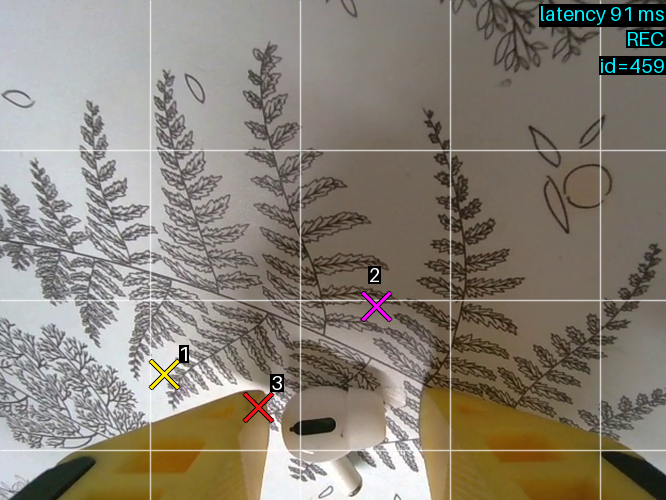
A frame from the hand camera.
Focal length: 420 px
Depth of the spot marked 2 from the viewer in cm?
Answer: around 8.4 cm
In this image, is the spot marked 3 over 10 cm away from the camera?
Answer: no
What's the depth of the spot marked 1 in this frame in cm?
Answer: around 10.7 cm
